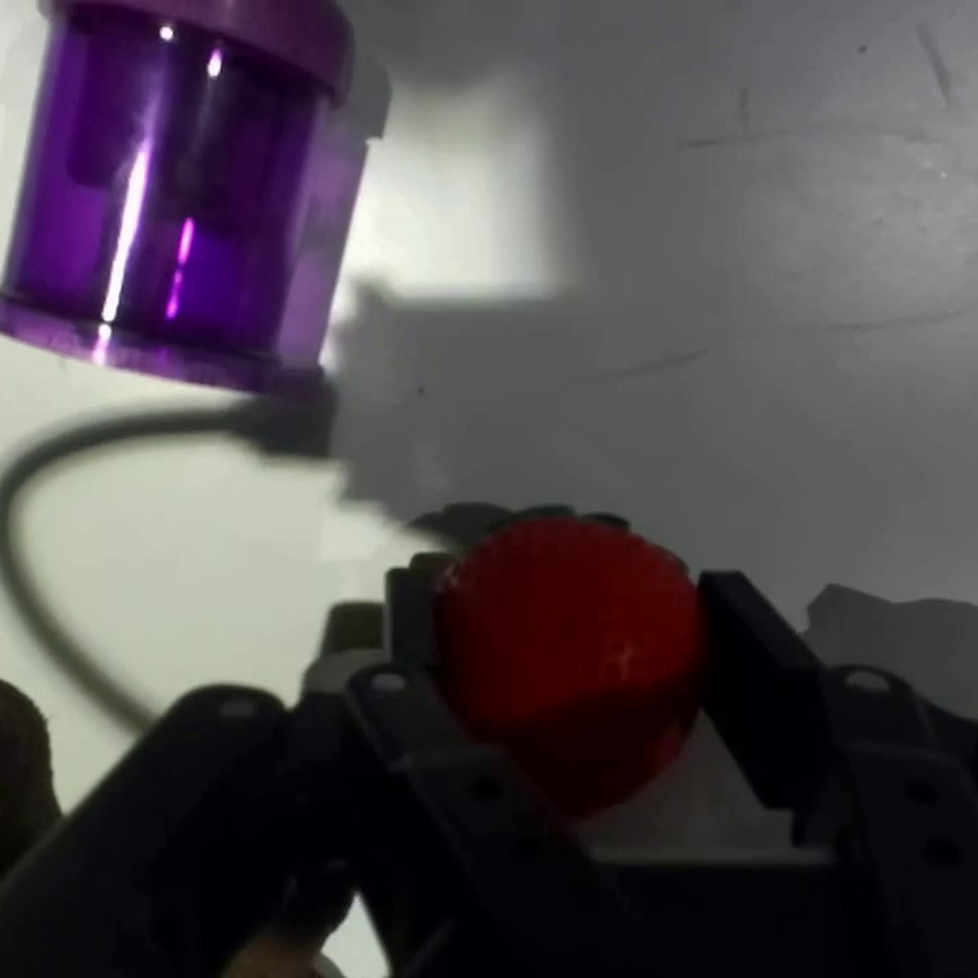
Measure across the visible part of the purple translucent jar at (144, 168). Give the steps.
Real span: about 5.7 cm
Edge pixels: (27, 145), (354, 209)
Apparent span = sqrt((354 - 27)^2 + (209 - 145)^2) = 333 px
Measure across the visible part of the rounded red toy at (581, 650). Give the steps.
Real span: about 4.3 cm
Edge pixels: (470, 549), (681, 741)
Apparent span = sqrt((681 - 470)^2 + (741 - 549)^2) = 285 px
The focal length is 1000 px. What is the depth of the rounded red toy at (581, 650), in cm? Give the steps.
Depth = focal length * real span / apparent span = 1000 * 4.3 / 285 = 15.1 cm
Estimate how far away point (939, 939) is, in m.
0.075
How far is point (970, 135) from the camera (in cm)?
17.2
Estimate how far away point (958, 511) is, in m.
0.185
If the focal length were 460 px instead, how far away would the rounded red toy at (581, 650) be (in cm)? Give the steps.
Depth = focal length * real span / apparent span = 460 * 4.3 / 285 = 6.9 cm
